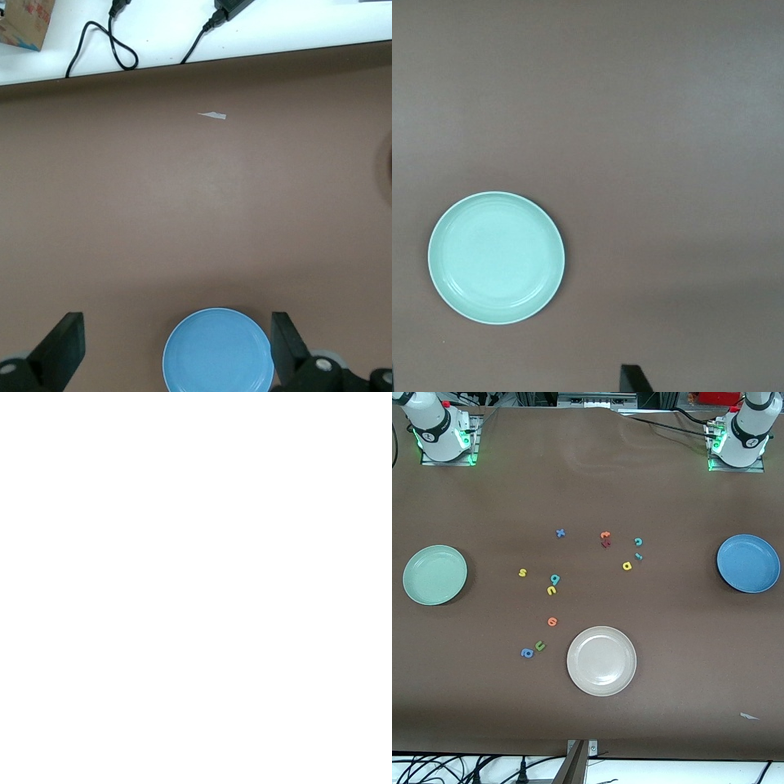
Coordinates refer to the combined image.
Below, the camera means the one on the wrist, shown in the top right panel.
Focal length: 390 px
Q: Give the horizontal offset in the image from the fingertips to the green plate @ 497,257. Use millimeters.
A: 42 mm left.
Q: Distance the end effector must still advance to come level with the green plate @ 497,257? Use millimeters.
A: 415 mm.
